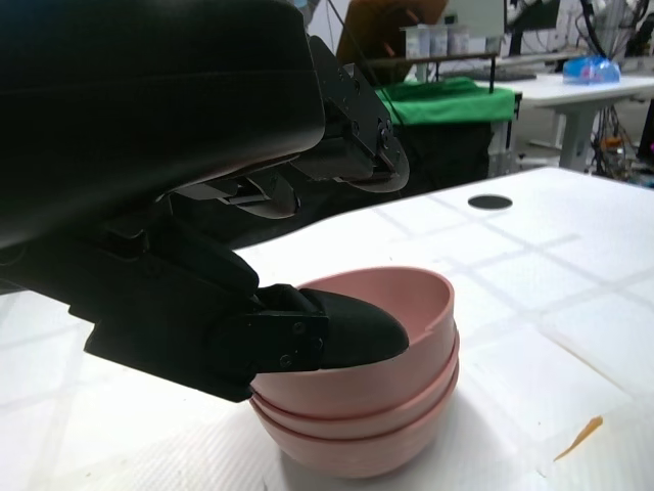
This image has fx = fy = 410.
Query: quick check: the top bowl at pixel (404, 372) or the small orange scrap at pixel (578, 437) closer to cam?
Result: The top bowl, it seems.
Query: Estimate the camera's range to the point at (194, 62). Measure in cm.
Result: 6.7 cm from the camera.
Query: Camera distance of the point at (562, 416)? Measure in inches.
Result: I'd estimate 9.6 in.
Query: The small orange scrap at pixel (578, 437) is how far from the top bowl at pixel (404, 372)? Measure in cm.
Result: I get 13.4 cm.
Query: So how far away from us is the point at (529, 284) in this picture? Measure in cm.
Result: About 37.9 cm from the camera.
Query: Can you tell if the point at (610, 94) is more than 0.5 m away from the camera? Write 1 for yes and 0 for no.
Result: 1
